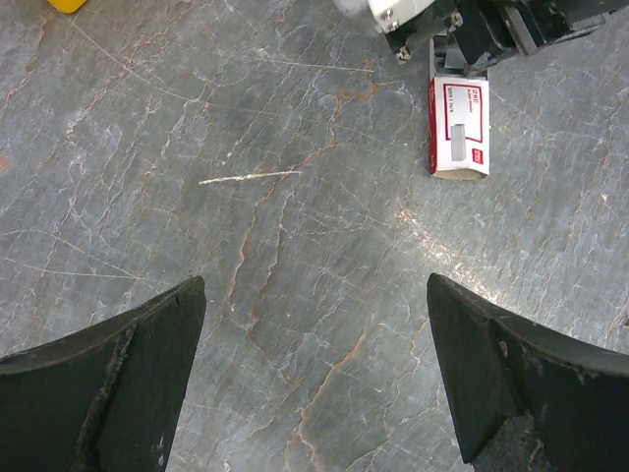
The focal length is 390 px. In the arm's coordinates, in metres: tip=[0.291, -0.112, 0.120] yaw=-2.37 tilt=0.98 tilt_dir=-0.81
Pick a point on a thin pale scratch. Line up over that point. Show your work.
Thin pale scratch: pixel (269, 174)
Where the gripper would land: (313, 284)
Gap right in the picture ≈ -0.030 m
Gap up in the picture ≈ 0.075 m
Picture right, in the arm's axes = (cos(yaw), sin(yaw)) = (cos(-2.37), sin(-2.37)) = (-0.717, -0.697)
Picture up, in the arm's axes = (-sin(yaw), cos(yaw)) = (0.697, -0.717)
Move = gap right · picture right + gap up · picture up = -0.030 · (-0.717, -0.697) + 0.075 · (0.697, -0.717) = (0.074, -0.033) m
Target = tip + move = (0.291, -0.112) + (0.074, -0.033) = (0.365, -0.145) m
Distance to move = √(0.074² + (-0.033)²) = 0.081 m
Lined up to begin with (within 0.02 m)? 0.081 ≥ 0.02, so no
